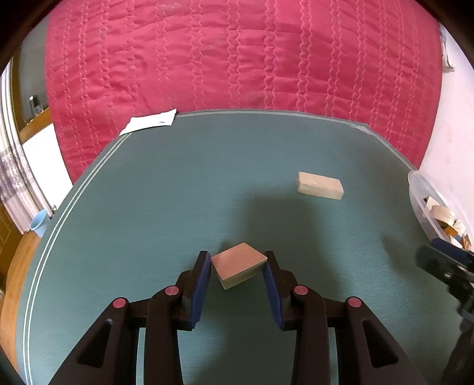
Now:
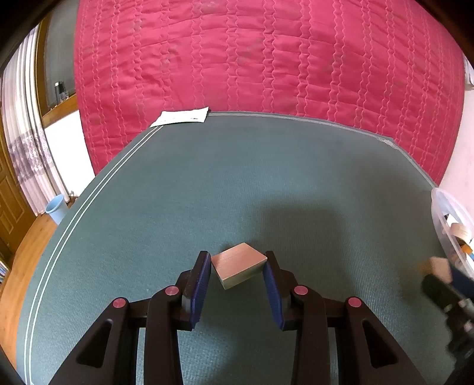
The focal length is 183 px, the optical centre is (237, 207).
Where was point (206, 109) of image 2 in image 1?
[173, 111]
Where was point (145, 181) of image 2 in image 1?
[113, 191]
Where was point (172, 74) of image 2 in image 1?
[138, 79]
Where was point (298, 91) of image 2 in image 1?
[265, 85]
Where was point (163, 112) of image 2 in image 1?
[132, 119]
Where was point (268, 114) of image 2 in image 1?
[235, 111]
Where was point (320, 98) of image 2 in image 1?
[288, 89]
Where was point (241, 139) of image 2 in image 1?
[205, 139]
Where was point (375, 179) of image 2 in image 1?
[346, 167]
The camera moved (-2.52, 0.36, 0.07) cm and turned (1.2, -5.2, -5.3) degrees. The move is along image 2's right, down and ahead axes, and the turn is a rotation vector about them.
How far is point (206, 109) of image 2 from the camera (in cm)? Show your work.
Match in image 1: (173, 111)
Lens distortion: too large to triangulate
Depth by eye ≈ 46.3 cm
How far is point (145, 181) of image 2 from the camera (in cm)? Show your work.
Match in image 1: (113, 191)
Lens distortion: too large to triangulate
Depth by eye ≈ 23.4 cm
